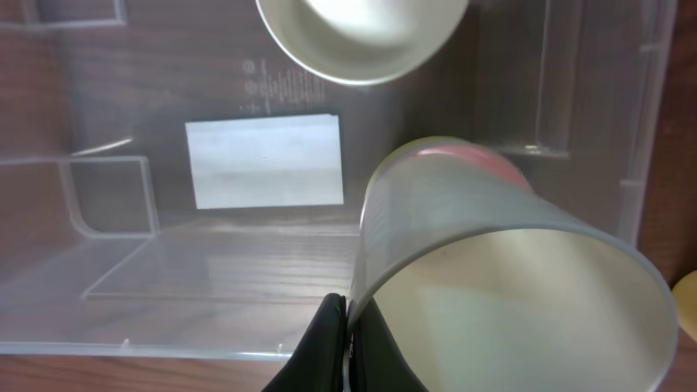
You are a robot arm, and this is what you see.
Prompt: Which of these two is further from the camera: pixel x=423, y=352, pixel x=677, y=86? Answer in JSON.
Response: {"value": "pixel x=677, y=86"}

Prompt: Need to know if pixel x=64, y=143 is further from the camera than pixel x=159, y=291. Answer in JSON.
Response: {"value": true}

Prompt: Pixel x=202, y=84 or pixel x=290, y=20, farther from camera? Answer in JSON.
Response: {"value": "pixel x=202, y=84"}

